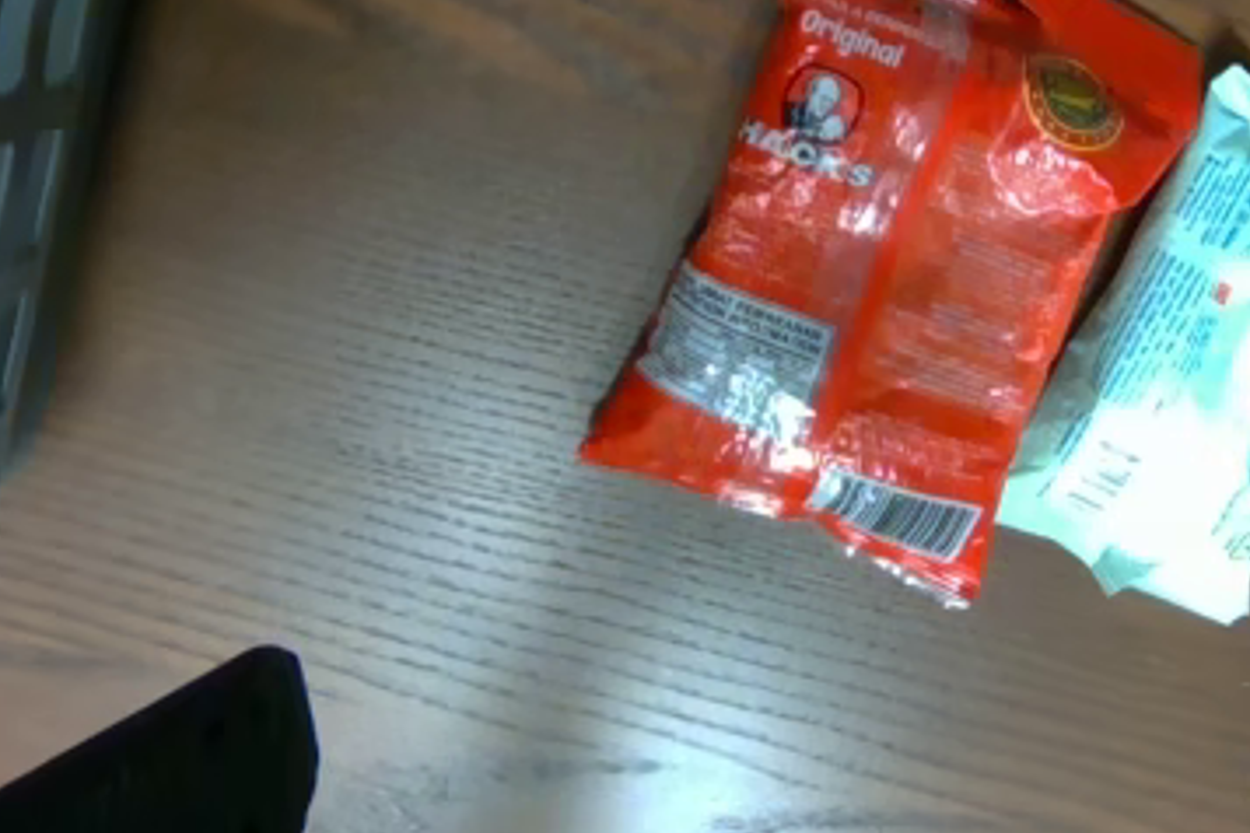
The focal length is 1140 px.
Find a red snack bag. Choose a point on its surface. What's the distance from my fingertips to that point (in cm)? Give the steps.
Where the fingertips would meet: pixel (779, 716), depth ≈ 9.5 cm
Red snack bag: pixel (975, 99), depth ≈ 25.8 cm
Ahead = object depth - fingertip depth = 25.8 - 9.5 = 16.3 cm
Right of the fingertips ≈ 4.3 cm
Down from the fingertips ≈ -8.2 cm
Distance = √(ahead² + right² + down²) = √(16.3² + 4.3² + (-8.2)²) = 18.7 cm
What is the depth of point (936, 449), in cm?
27.7
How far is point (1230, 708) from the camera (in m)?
0.34
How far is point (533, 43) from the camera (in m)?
0.28
